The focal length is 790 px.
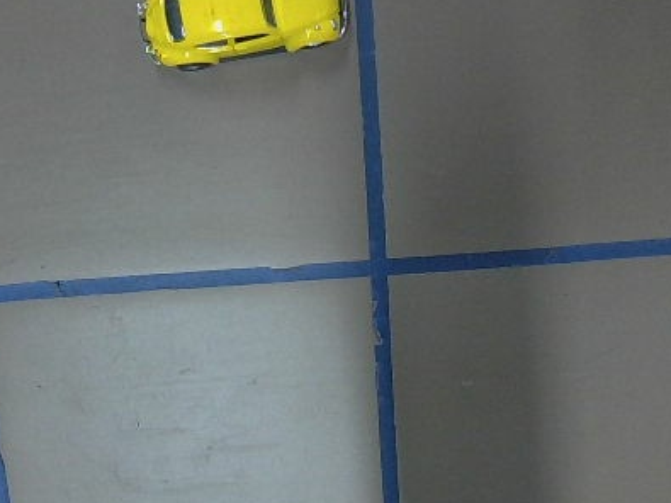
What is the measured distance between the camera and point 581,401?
1.559 ft

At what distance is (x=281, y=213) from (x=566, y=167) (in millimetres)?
168

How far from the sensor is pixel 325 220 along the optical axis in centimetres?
46.6

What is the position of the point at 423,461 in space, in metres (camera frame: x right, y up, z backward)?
(0.055, -0.130, -0.479)

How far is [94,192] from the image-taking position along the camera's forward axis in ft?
1.524

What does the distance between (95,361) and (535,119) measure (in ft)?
0.973

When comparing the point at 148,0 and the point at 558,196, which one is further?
the point at 558,196

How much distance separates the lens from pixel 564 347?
1.550 ft

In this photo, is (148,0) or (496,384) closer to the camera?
(148,0)

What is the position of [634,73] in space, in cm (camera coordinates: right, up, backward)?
(17.0, 10.1, -45.9)

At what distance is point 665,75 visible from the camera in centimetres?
45.9

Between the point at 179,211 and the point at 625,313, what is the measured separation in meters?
0.272

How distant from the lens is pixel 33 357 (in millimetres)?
473

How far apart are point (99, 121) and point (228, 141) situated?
0.075 meters

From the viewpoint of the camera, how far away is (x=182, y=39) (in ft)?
1.403

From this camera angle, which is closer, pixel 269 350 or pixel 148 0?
pixel 148 0

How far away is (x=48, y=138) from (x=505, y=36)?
10.57 inches

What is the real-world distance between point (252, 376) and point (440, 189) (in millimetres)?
159

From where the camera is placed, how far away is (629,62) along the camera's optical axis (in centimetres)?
45.8

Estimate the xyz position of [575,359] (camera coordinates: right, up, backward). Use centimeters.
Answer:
(14.5, -6.5, -47.3)

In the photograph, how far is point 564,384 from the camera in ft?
1.556
